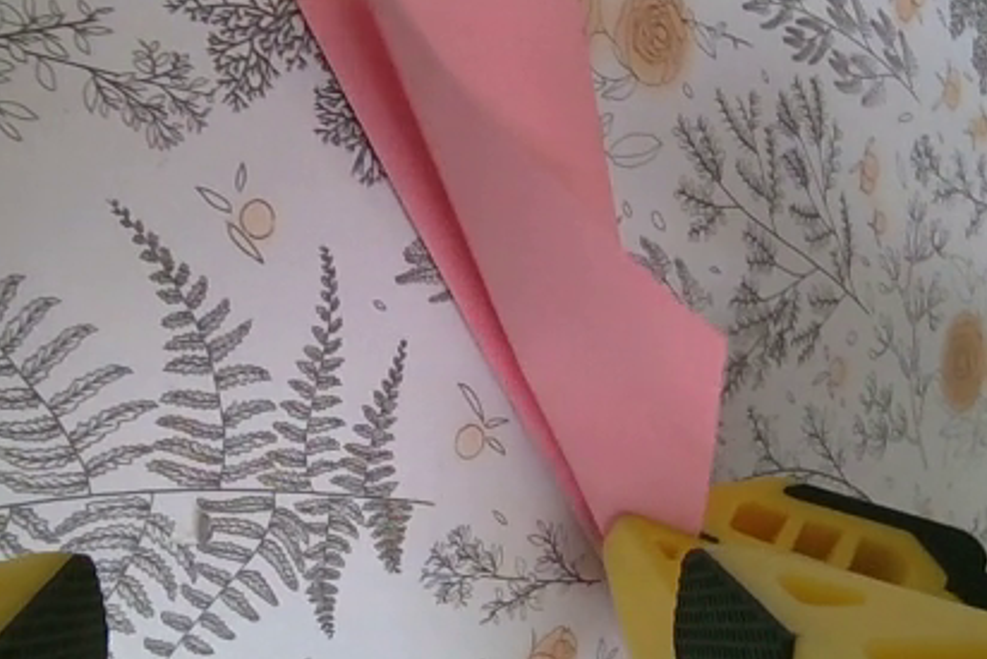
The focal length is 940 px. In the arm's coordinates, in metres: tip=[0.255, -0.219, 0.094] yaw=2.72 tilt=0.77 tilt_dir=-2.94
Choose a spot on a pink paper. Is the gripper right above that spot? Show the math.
Pink paper: pixel (463, 73)
Spot straight below the gripper: (91, 443)
Gap right in the picture ≈ 0.083 m
Gap up in the picture ≈ 0.068 m
Picture right, in the arm's axes = (cos(yaw), sin(yaw)) = (cos(2.72), sin(2.72)) = (-0.912, 0.409)
Picture up, in the arm's axes = (-sin(yaw), cos(yaw)) = (-0.409, -0.912)
Move = gap right × picture right + gap up × picture up = 0.083 × (-0.912, 0.409) + 0.068 × (-0.409, -0.912) = (-0.104, -0.028) m
Target = tip + move = (0.255, -0.219) + (-0.104, -0.028) = (0.151, -0.247) m
Length of the move = √((-0.104)² + (-0.028)²) = 0.108 m
Lined up (within 0.02 m)? 0.108 ≥ 0.02, so no
